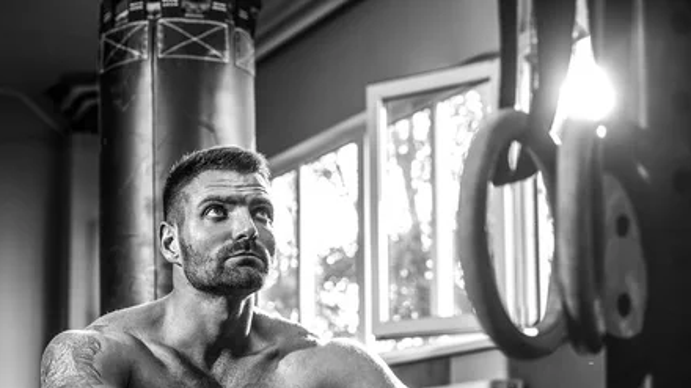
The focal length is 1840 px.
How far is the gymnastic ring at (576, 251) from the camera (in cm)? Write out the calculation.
Edge pixels: (576, 119), (581, 353)
Real size ≈ 22.9 cm
Size in the image = √((581 − 576)² + (353 − 119)²) = 234 px
Distance from the camera = focal length × real size ÷ size in the image = 1840 × 22.9 ÷ 234 = 180.1 cm
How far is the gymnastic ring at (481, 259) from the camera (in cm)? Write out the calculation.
Edge pixels: (501, 109), (515, 359)
Real size ≈ 25.7 cm
Size in the image = √((515 − 501)² + (359 − 109)²) = 250 px
Distance from the camera = focal length × real size ÷ size in the image = 1840 × 25.7 ÷ 250 = 189.2 cm
